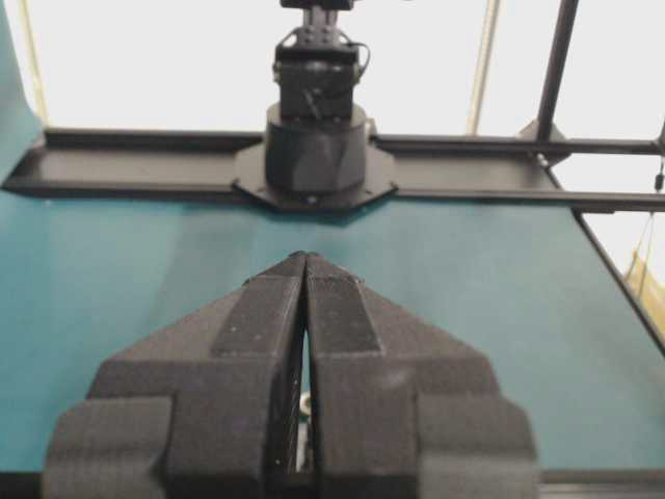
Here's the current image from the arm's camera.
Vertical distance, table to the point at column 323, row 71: 17.3 cm
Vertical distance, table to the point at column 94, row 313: 0.0 cm
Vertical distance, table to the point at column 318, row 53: 19.2 cm
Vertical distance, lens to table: 37.5 cm
